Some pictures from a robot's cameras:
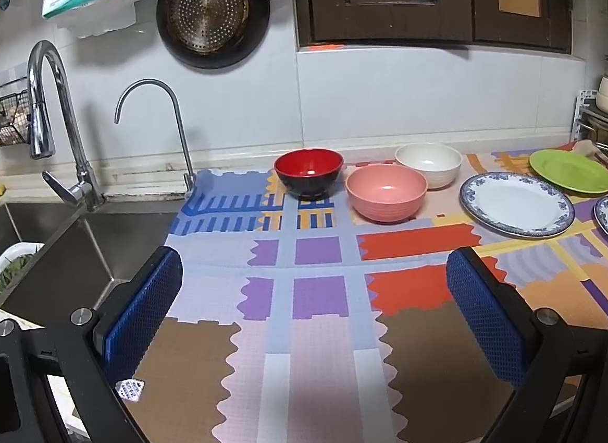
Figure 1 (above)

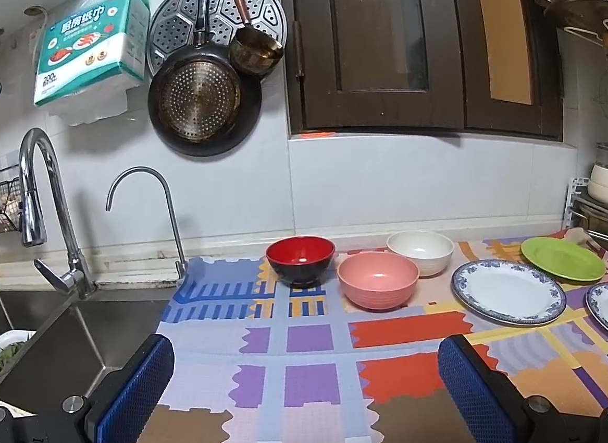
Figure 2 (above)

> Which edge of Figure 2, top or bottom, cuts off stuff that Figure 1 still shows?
bottom
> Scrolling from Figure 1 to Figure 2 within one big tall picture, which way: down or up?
up
